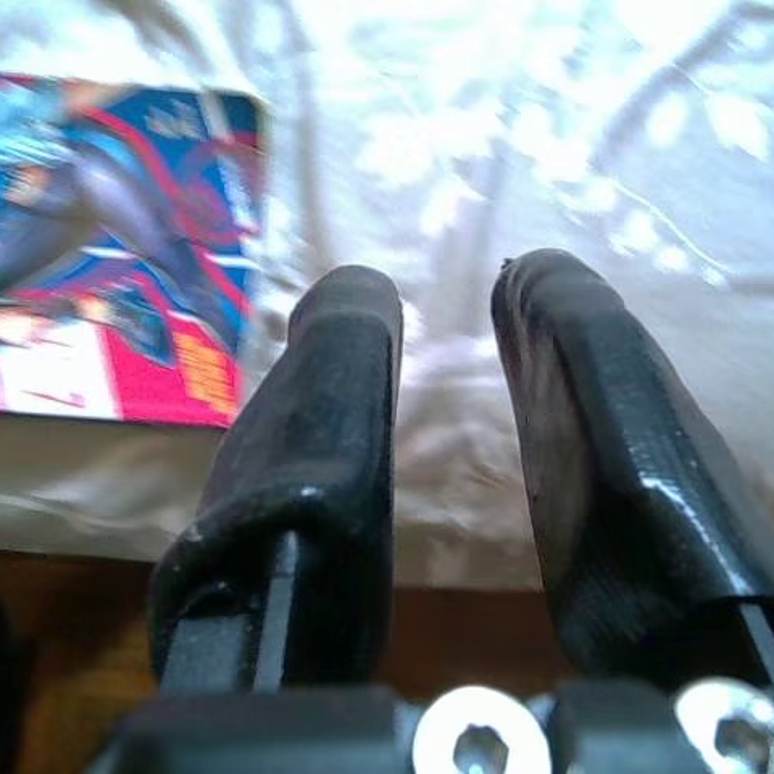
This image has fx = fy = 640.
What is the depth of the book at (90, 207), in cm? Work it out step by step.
Real span ~ 15.8 cm
Edges: (75, 417), (99, 83)
Apparent span = sqrt((99 - 75)**2 + (417 - 83)**2) = 335 px
Depth = focal length * real span / apparent span = 640 * 15.8 / 335 = 30.2 cm
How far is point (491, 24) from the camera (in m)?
0.325
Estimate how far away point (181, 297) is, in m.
0.294
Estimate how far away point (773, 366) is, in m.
0.316
